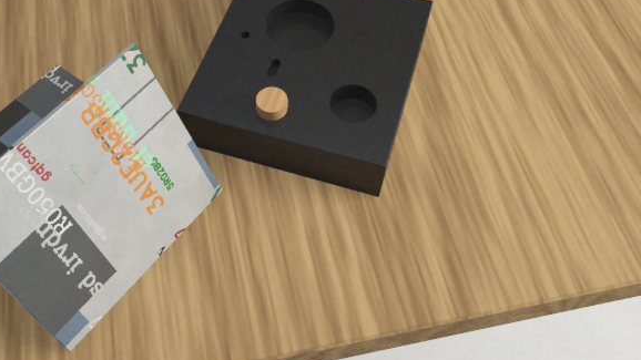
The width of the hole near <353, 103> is 2.9 cm.
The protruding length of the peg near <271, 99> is 0.8 cm.
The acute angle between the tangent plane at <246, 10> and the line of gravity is 90 deg.
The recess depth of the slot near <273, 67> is 0.7 cm.
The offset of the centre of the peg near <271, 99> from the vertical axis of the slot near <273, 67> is 3.1 cm.
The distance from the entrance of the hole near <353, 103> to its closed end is 1.4 cm.
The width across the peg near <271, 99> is 1.9 cm.
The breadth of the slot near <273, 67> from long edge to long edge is 0.6 cm.
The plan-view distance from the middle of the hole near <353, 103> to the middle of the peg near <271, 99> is 4.9 cm.
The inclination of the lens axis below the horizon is 60 deg.
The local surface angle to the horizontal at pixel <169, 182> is 64 deg.
